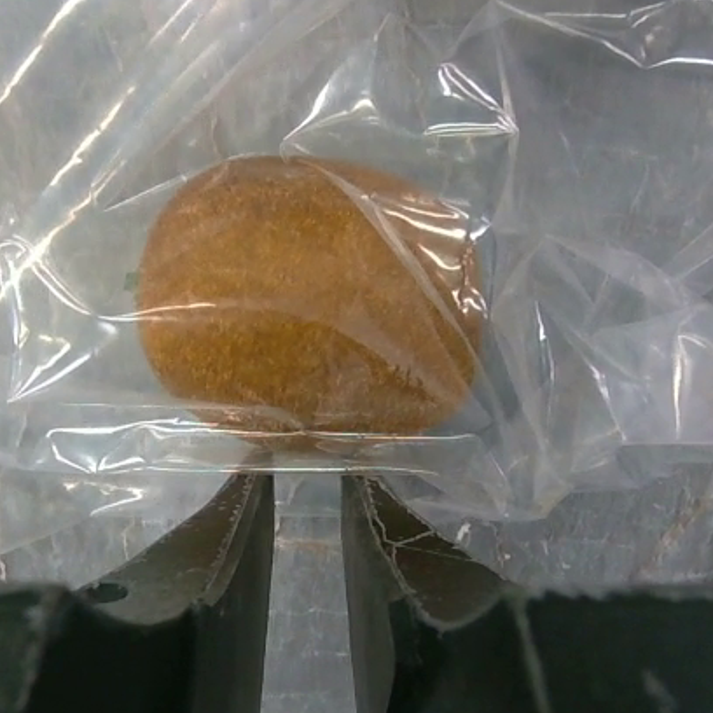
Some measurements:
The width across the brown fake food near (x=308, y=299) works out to 8.0 centimetres.
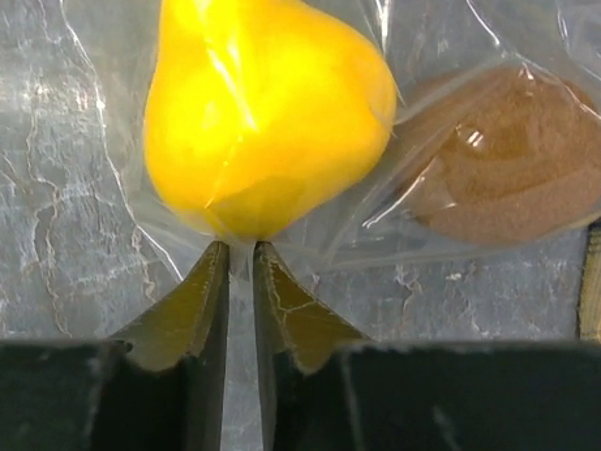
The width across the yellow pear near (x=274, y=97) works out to 6.5 centimetres.
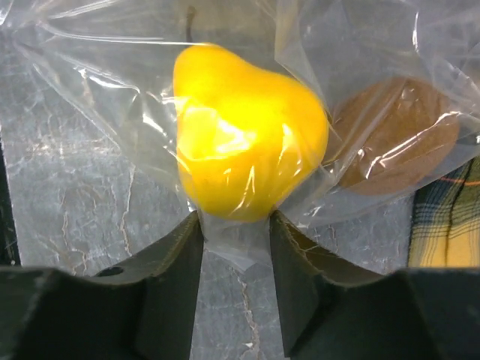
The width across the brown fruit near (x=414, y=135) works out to 7.4 centimetres.
